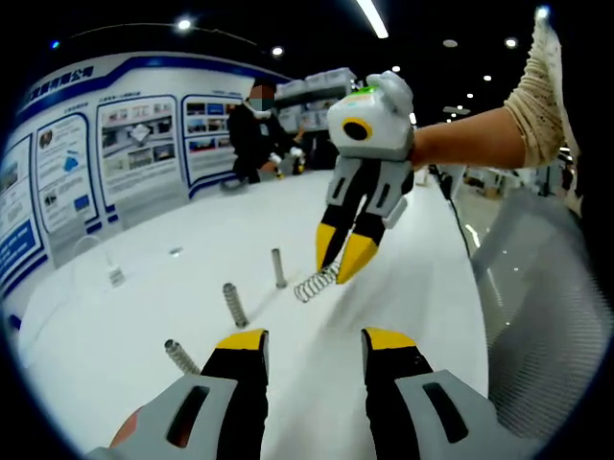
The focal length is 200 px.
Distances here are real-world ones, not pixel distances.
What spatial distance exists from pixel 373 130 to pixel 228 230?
1.505 ft

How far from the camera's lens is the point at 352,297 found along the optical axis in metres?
0.249

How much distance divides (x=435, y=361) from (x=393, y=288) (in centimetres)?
12.4

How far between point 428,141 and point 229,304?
293 mm

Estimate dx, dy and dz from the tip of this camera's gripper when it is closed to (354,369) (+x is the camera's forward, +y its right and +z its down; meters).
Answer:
(0.038, 0.036, 0.064)

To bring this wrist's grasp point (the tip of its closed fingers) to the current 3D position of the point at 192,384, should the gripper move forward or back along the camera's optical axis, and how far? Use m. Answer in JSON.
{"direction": "back", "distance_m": 0.065}

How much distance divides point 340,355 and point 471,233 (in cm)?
262.1

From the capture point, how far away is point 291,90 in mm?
2292

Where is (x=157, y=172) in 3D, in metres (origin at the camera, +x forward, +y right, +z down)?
(1.569, -1.563, -0.644)

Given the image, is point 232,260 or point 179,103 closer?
point 232,260

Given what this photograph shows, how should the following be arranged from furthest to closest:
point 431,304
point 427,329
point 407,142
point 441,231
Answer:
point 441,231
point 431,304
point 427,329
point 407,142

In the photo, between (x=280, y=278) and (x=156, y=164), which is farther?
(x=156, y=164)

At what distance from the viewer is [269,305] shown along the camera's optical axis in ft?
0.810

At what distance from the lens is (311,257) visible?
355mm

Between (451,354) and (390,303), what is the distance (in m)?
0.103

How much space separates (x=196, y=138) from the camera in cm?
186.5

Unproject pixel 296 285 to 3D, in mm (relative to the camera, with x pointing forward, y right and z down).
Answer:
(284, -20, 71)

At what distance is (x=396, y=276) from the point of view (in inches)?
10.97

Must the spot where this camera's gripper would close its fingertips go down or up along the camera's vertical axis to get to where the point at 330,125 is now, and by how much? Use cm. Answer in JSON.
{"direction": "up", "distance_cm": 16.0}

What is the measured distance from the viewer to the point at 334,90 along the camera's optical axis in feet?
6.943

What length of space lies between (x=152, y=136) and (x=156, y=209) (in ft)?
4.277

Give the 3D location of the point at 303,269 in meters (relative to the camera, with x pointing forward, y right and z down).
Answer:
(0.319, -0.012, 0.055)

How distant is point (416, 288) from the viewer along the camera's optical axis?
246 mm

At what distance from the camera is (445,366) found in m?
0.131

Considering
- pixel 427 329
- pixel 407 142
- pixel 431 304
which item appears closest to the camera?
pixel 407 142

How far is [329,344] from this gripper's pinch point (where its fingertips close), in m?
0.088

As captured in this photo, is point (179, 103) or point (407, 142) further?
point (179, 103)
